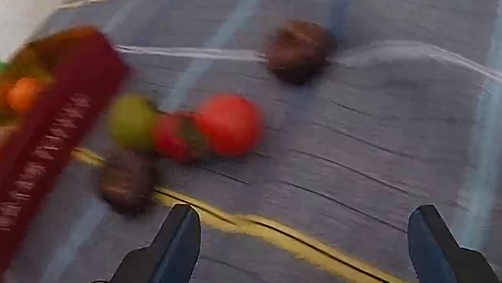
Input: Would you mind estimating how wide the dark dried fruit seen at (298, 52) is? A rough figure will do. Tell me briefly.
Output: It's about 3 centimetres across.
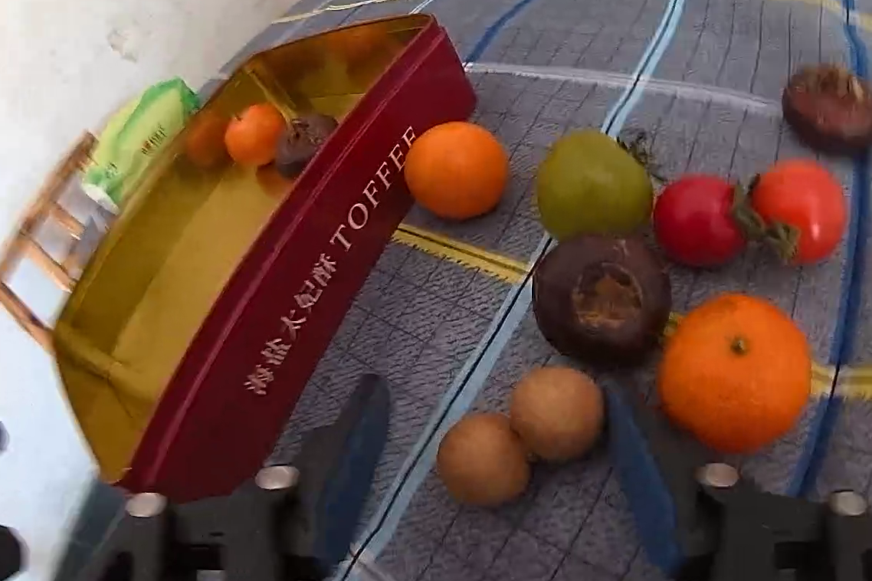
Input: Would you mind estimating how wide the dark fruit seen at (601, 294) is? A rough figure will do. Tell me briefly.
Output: It's about 4 centimetres across.
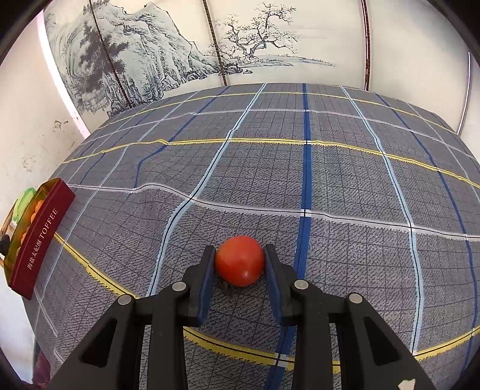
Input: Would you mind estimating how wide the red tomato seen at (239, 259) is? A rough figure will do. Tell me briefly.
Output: It's about 3 centimetres across.
